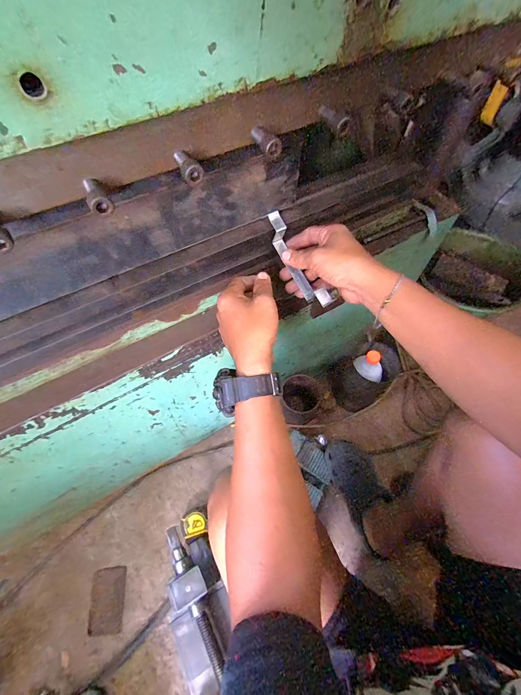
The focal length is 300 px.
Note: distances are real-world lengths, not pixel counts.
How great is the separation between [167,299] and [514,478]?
0.500 m

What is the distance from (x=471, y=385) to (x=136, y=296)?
391 millimetres

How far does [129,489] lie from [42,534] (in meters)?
0.211

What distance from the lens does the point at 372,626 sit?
1.145 feet

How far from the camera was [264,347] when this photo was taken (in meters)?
0.333

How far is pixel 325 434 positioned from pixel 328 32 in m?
0.811

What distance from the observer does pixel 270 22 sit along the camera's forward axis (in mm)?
220

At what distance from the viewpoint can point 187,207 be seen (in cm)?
34.1

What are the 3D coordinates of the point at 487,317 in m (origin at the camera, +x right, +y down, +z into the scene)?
(0.691, -0.092, 0.920)

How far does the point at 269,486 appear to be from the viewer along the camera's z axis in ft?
0.959

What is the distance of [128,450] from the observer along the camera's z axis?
2.053 feet

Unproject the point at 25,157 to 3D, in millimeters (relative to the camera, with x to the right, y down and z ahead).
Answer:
(-173, -139, 222)

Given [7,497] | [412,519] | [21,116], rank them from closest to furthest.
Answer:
1. [21,116]
2. [7,497]
3. [412,519]

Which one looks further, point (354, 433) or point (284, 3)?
point (354, 433)

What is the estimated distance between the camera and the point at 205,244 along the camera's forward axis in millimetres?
395

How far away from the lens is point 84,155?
0.243 metres

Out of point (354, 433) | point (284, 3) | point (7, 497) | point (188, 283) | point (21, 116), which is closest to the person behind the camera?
point (21, 116)

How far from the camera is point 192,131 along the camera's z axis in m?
0.263

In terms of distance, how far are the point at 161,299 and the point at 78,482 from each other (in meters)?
0.483

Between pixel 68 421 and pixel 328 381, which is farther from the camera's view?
pixel 328 381

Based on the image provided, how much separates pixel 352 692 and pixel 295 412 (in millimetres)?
590

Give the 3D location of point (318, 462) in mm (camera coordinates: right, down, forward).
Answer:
(156, 309, 809)
